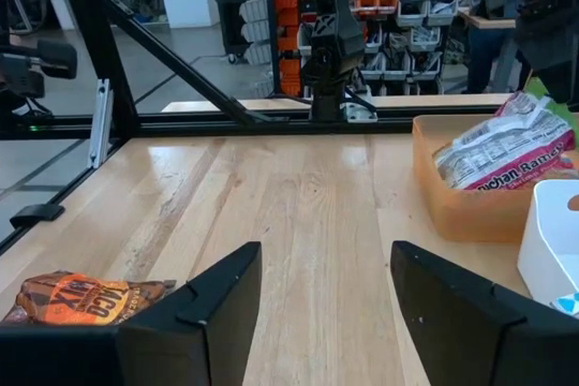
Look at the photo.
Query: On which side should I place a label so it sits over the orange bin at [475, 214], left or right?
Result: right
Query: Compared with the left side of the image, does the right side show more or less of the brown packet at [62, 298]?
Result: less
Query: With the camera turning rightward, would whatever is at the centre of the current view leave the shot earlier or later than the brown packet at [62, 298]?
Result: later
